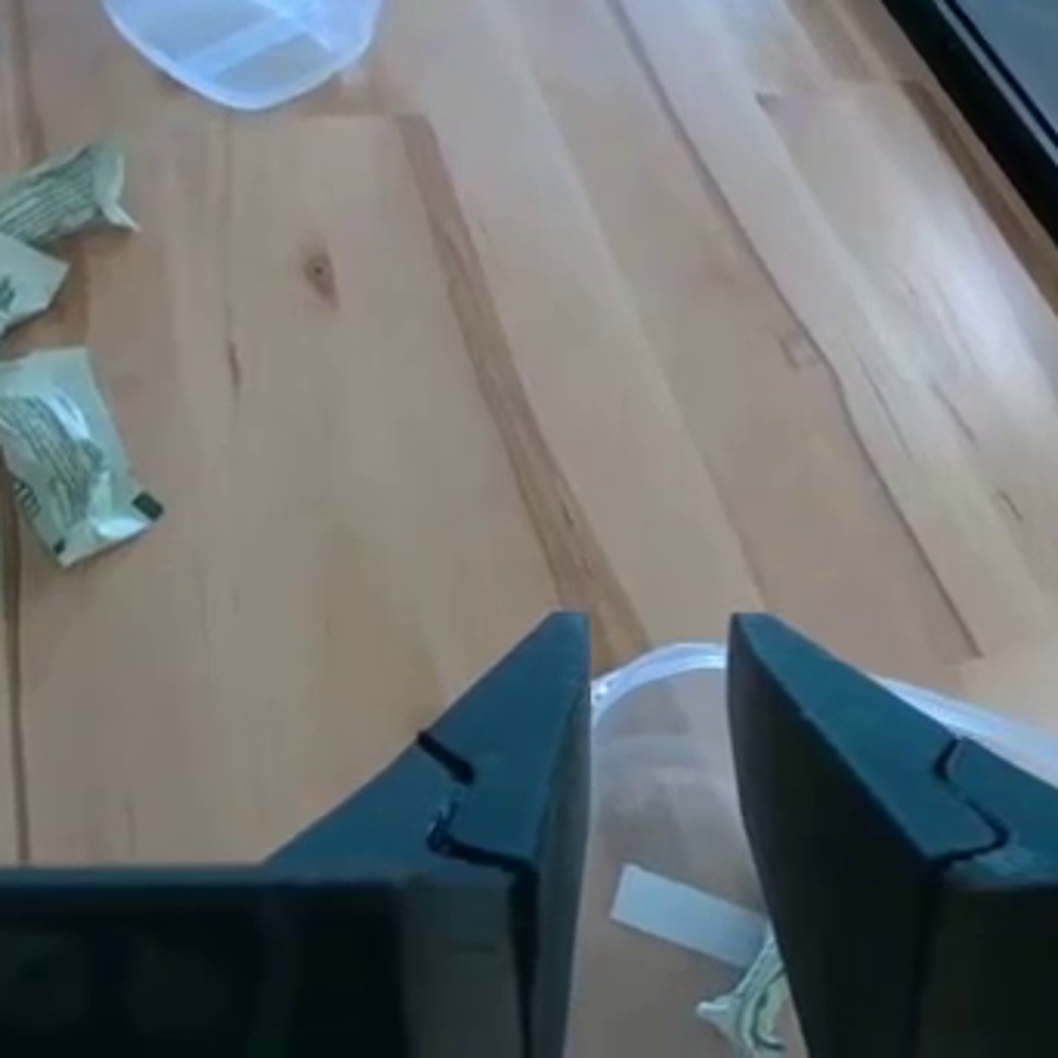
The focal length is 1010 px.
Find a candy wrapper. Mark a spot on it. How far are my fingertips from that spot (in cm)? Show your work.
Where the fingertips would meet: at (681, 666), depth ≈ 10.9 cm
Candy wrapper: at (85, 502), depth ≈ 22.3 cm
Forward = object depth - fingertip depth = 22.3 - 10.9 = 11.4 cm
Right of the fingertips ≈ -12.2 cm
Down from the fingertips ≈ -1.7 cm
Distance = √(forward² + right² + down²) = √(11.4² + (-12.2)² + (-1.7)²) = 16.8 cm
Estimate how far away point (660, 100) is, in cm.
37.1
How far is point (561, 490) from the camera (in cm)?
26.7
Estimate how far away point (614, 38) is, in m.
0.385
